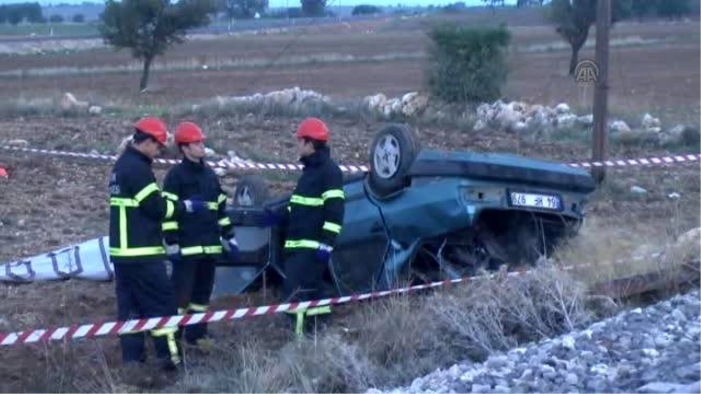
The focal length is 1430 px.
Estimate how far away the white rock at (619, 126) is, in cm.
2368.8
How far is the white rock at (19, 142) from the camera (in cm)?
2282.8
